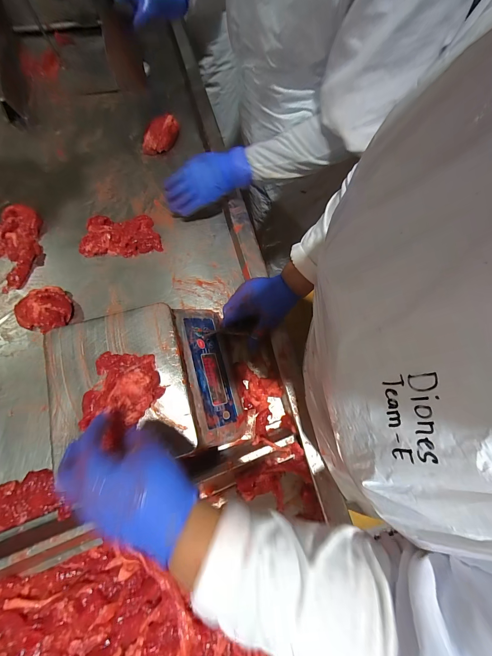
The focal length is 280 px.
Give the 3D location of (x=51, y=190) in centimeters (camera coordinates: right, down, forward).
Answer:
(-46.5, -32.9, 65.7)

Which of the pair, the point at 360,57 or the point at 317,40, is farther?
the point at 317,40

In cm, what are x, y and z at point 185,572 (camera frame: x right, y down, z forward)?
(-4.6, 18.4, 20.6)

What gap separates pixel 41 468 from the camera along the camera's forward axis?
46.5 cm

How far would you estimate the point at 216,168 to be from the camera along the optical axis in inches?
21.05

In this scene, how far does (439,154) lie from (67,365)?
0.466m

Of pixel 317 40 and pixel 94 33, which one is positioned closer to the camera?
pixel 317 40

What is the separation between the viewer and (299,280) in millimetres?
466

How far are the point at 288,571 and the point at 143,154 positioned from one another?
0.816m

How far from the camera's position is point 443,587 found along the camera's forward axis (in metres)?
0.181

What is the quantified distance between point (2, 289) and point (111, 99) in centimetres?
55.5

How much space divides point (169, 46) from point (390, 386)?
0.931m

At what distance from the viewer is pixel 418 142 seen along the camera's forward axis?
0.178 metres

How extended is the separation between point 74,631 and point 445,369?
1.810 feet

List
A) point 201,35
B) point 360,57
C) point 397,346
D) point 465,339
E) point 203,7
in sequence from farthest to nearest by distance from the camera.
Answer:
point 201,35 → point 203,7 → point 360,57 → point 397,346 → point 465,339

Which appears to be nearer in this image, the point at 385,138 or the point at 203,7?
the point at 385,138

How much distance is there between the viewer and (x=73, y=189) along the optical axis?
65.1 centimetres

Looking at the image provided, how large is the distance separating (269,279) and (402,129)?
1.058 feet

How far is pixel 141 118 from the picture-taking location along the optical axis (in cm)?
72.2

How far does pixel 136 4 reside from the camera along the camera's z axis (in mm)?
482

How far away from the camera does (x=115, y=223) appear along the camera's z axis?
0.599m

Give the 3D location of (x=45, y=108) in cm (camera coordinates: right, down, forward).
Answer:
(-52.4, -57.3, 72.0)

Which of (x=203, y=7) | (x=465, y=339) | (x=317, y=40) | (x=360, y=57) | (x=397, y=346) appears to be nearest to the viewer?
(x=465, y=339)
